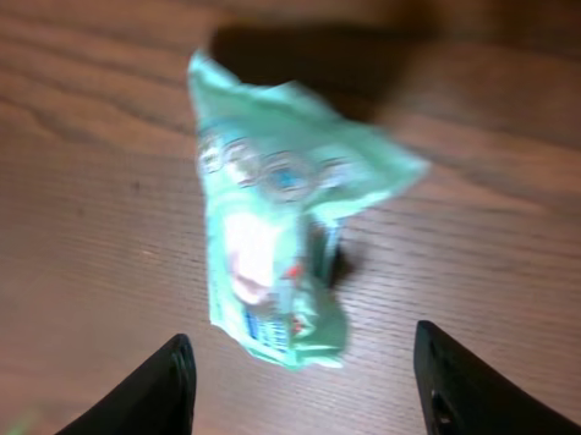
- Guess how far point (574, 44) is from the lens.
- I'd estimate 4.4 in.
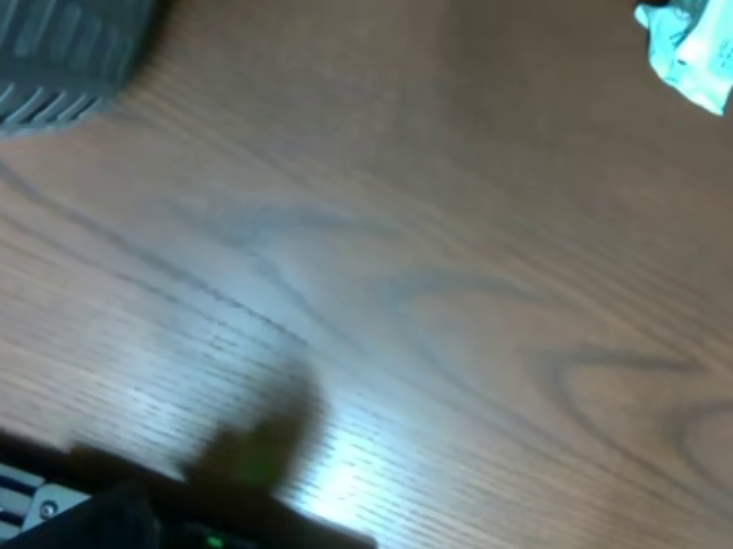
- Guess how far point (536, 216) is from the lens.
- I'd estimate 14.9 in.
